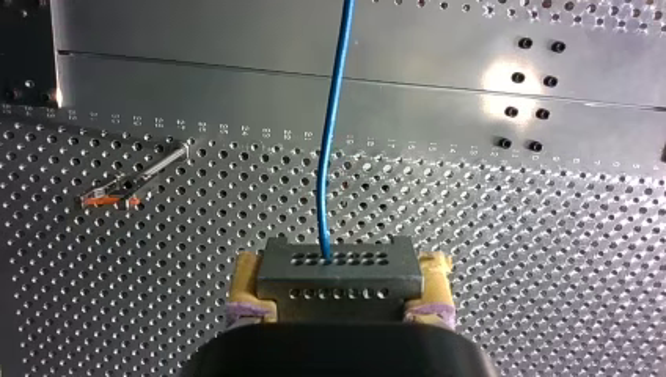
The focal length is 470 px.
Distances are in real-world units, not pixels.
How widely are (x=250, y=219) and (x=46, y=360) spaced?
28.8cm

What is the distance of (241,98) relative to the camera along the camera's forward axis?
43.8 centimetres

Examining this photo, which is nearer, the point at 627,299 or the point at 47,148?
the point at 47,148

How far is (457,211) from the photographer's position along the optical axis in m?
0.474

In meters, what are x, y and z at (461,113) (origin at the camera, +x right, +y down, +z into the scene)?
(0.118, -0.083, 0.445)

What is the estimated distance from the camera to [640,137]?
0.453m

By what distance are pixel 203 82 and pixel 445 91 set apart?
0.223 meters

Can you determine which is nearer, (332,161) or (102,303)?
(332,161)

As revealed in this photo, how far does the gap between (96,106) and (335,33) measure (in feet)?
0.753

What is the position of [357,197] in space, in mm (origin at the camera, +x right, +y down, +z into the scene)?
(22, -5, 470)

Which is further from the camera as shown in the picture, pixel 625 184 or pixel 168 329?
pixel 168 329

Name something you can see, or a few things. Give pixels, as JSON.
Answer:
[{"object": "connector", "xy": [338, 275]}]

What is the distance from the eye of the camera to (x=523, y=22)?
42.0cm

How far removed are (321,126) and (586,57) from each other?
9.79 inches

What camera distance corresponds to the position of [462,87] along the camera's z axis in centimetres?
43.7

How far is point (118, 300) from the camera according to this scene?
50.1 centimetres

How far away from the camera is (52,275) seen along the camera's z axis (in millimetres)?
490

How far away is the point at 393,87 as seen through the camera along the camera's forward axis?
43.6 centimetres
